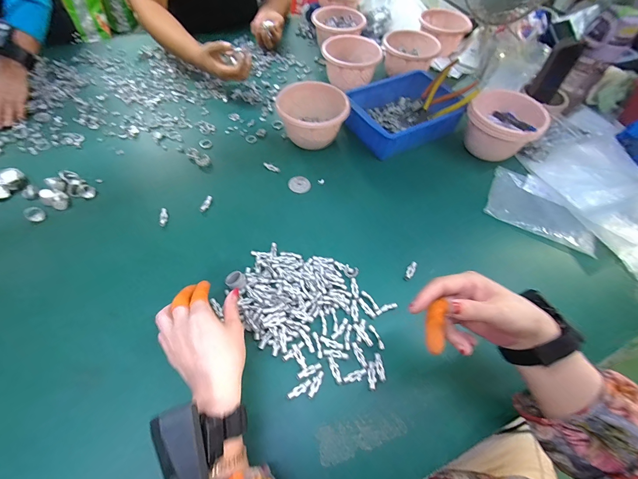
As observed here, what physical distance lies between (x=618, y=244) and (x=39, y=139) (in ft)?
3.824

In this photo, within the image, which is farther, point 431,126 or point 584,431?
point 431,126

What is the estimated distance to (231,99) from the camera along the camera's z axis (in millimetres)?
722

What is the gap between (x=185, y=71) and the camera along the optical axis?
0.772m

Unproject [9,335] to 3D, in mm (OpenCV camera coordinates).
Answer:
(-421, 131, 387)

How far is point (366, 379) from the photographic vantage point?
0.382 meters

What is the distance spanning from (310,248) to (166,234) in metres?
0.252

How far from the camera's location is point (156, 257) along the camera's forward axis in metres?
0.472

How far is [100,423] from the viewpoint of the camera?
1.141 ft

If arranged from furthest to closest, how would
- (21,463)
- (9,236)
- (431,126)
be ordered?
(431,126)
(9,236)
(21,463)

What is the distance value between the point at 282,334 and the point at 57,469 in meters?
0.287

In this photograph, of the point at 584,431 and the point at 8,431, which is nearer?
the point at 584,431

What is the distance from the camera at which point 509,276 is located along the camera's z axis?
1.665ft

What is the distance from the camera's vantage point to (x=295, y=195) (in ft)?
1.846

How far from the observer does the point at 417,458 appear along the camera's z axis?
344 mm

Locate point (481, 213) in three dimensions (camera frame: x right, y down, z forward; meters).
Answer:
(0.326, -0.053, 0.569)

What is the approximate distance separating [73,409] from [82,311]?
0.127m

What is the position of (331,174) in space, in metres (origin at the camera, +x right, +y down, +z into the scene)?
(0.025, -0.138, 0.602)

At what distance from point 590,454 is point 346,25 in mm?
1045

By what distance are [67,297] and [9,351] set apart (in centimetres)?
8.5

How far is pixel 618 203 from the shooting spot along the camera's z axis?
54.9cm

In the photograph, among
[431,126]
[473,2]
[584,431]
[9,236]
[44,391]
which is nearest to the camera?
[584,431]

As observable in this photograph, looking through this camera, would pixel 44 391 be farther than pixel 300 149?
No
